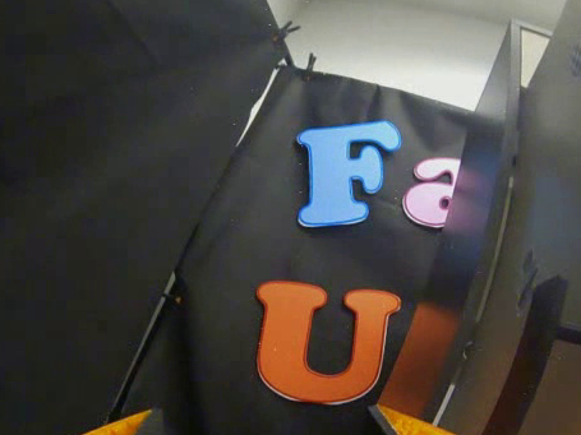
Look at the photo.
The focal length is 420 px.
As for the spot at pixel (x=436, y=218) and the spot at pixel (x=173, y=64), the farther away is the spot at pixel (x=436, y=218).
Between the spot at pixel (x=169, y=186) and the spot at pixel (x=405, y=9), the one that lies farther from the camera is the spot at pixel (x=405, y=9).
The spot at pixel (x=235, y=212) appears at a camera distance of 31.9 inches.
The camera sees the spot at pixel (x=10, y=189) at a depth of 14.8 inches.
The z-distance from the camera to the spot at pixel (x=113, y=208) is 21.8 inches.
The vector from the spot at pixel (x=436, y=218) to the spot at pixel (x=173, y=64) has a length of 22.3 inches.
